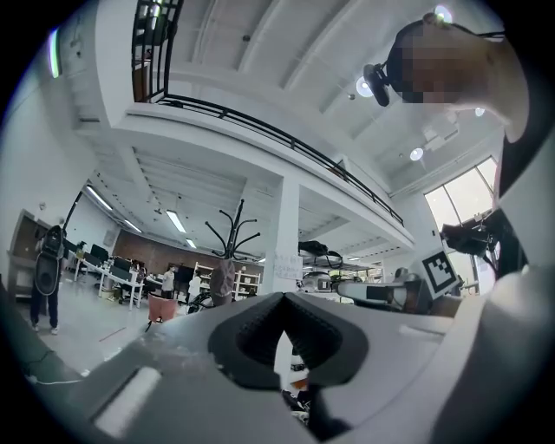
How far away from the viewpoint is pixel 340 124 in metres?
3.090

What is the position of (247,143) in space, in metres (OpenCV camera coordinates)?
(-0.379, -0.945, 1.373)

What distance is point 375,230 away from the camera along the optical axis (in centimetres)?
233.5

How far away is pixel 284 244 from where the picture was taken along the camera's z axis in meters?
1.132

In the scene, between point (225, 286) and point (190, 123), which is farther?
point (190, 123)

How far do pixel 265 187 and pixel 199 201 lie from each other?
4.808 feet

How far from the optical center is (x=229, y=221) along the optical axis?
116.81 inches

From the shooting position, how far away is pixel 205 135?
1.155m

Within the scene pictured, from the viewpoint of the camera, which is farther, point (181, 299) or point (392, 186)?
point (392, 186)

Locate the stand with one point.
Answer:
(230, 228)

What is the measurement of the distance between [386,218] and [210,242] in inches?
205.32

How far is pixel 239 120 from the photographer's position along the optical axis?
1755 millimetres

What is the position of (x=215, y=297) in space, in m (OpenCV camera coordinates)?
(-0.347, 0.401, 0.611)

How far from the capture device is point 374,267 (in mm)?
1808

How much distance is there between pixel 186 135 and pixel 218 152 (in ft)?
1.412

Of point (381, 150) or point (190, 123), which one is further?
point (381, 150)

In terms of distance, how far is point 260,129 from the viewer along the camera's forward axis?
6.172 ft

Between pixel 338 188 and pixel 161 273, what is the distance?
574.6 cm
